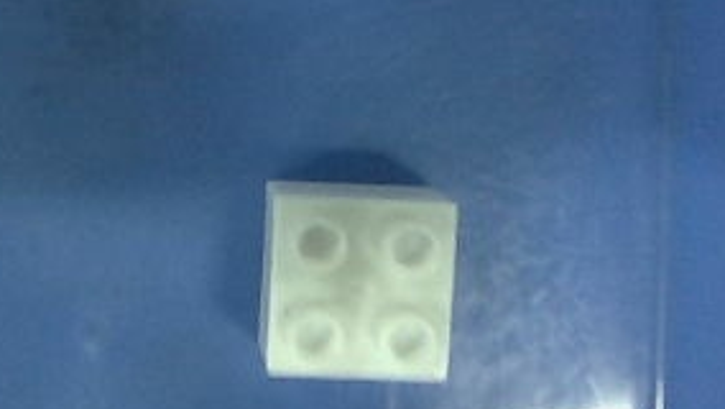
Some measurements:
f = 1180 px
Would a 2.4 inches slot accommodate the block widthwise? (Y/N)
Answer:
Y
Please tell me the depth of the block as seen from the camera. Answer in inches. Reply in plain English.
Answer:
Looks like 9.2 inches.
